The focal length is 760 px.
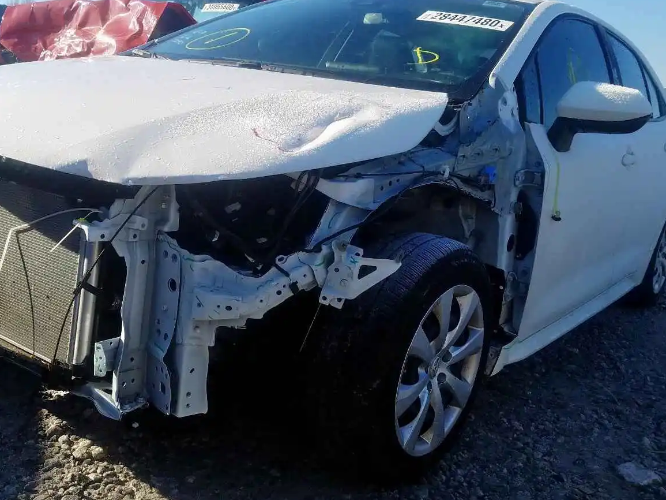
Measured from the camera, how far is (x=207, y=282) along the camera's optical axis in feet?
6.82

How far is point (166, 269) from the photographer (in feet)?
6.92

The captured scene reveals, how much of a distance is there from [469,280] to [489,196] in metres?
0.40

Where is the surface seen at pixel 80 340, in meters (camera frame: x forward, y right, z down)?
(2.21, -0.75, 0.27)

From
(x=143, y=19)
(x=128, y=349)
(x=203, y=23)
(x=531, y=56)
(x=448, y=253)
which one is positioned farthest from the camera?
(x=143, y=19)

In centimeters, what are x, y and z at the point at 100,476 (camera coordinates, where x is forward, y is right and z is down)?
(242, -75, 73)

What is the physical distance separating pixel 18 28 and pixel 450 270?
27.7ft

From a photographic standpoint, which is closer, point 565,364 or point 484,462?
point 484,462

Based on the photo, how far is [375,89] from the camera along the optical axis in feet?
9.16

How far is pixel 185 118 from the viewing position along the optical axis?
2.16 meters

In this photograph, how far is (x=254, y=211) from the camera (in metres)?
2.46

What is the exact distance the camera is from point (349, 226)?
230 centimetres

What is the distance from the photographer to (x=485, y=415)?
3.28m

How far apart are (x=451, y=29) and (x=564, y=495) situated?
1887 mm

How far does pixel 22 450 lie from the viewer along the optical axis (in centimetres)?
249

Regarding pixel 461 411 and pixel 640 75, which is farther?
pixel 640 75

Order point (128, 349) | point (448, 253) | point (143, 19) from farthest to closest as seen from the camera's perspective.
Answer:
1. point (143, 19)
2. point (448, 253)
3. point (128, 349)

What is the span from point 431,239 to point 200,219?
780 millimetres

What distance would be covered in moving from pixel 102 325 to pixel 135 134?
1.91 feet

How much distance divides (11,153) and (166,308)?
610mm

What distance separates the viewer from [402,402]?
8.06 ft

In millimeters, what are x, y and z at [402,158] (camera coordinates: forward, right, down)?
(2482, 225, -298)
